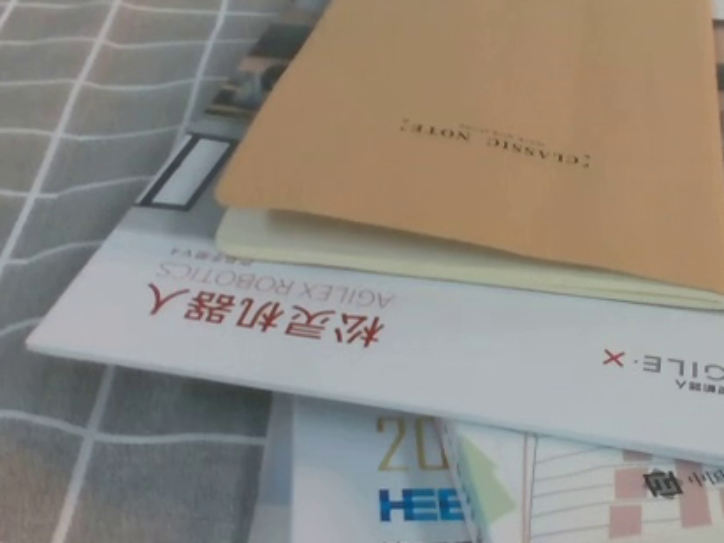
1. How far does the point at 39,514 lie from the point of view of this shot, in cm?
27.9 cm
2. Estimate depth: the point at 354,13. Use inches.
15.7 in
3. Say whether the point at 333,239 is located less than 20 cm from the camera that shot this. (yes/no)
No
